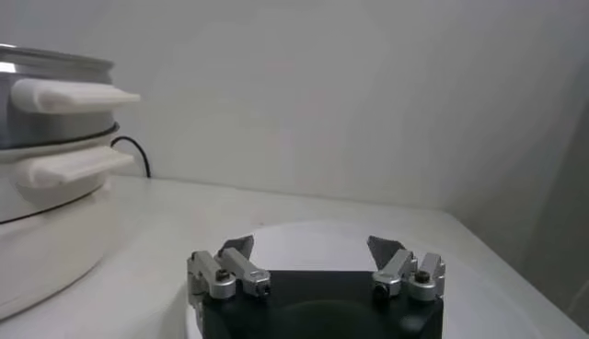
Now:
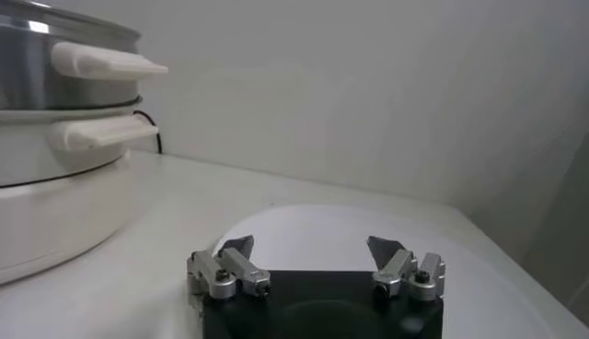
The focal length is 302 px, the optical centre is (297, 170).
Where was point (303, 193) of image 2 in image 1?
[293, 210]
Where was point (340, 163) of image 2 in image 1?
[329, 176]
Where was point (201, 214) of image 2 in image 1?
[187, 238]
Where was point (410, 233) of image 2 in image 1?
[402, 245]
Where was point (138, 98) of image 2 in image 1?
[115, 126]
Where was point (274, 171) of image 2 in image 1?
[264, 188]
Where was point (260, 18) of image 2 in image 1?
[240, 38]
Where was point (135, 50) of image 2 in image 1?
[109, 79]
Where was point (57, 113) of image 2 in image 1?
[24, 151]
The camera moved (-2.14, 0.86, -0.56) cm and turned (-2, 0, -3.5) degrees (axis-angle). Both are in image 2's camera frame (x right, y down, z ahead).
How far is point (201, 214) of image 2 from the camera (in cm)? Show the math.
Match in image 1: (187, 238)
Lens distortion: small
With the camera's turn undone = (187, 238) rotated by (2, 0, 3.5) degrees = (184, 220)
Parallax in x = 184 - 201 = -17 px
Pixels from centre = 184 - 297 = -113 px
Depth = (focal length × move right - pixels from centre × move ahead) / parallax = (302 × (-2.14) - (-113) × (-0.56)) / (-17) = (-646.28 - 63.28) / (-17) = -709.56 / (-17) = 41.7 cm
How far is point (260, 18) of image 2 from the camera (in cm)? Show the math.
Match in image 1: (240, 38)
Lens distortion: small
With the camera's turn undone = (240, 38) rotated by (2, 0, 3.5) degrees = (248, 22)
Parallax in x = 248 - 260 = -12 px
Pixels from centre = 248 - 297 = -49 px
Depth = (focal length × move right - pixels from centre × move ahead) / parallax = (302 × (-2.14) - (-49) × (-0.56)) / (-12) = (-646.28 - 27.44) / (-12) = -673.72 / (-12) = 56.1 cm
